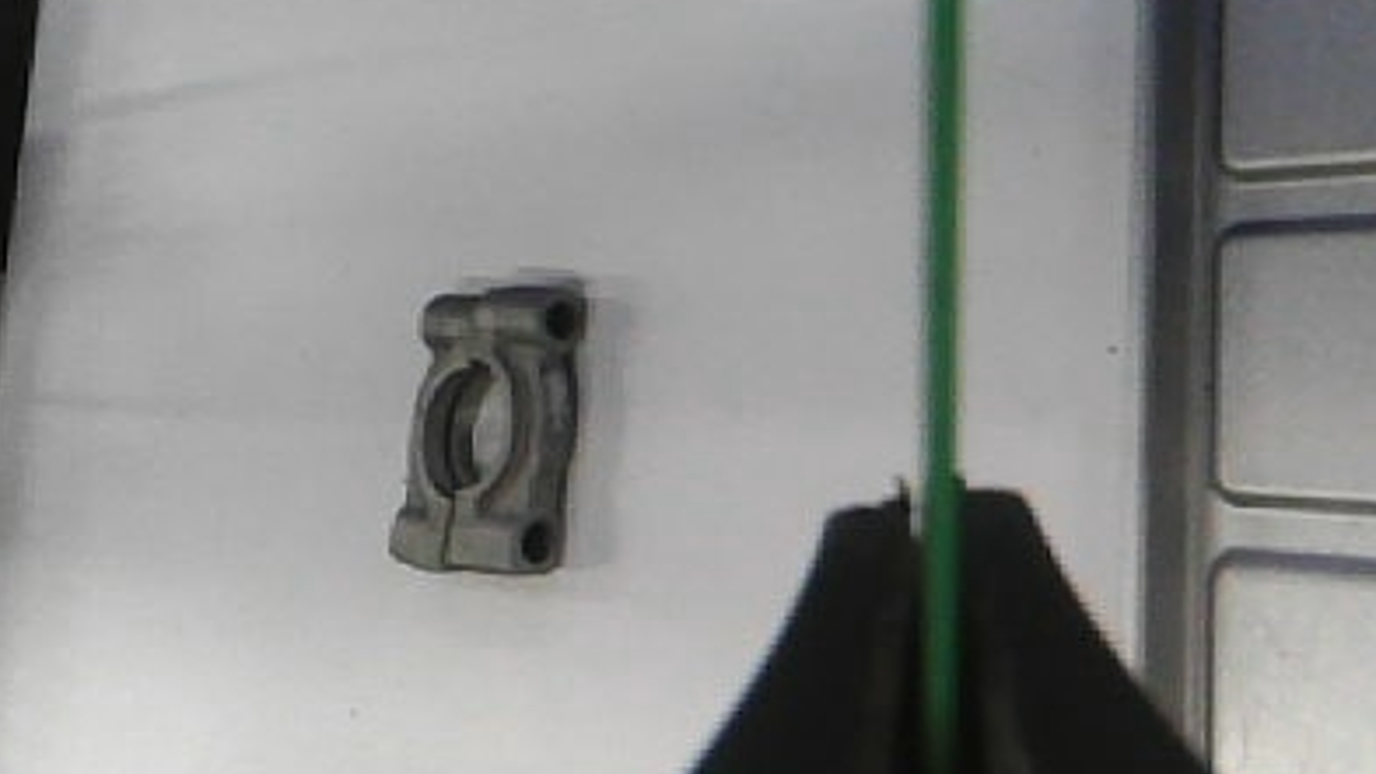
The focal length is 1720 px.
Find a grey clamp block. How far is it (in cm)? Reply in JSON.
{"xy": [495, 418], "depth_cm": 33.2}
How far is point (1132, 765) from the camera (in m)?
0.080
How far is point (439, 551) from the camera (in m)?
0.323
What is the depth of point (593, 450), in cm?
31.8
